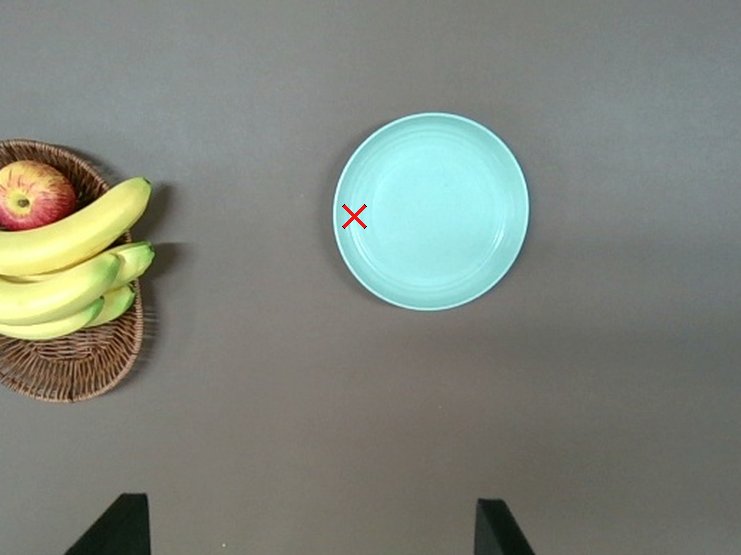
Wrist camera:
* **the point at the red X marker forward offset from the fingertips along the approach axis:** 429 mm
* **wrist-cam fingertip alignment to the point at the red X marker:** 16 mm to the right, 134 mm up
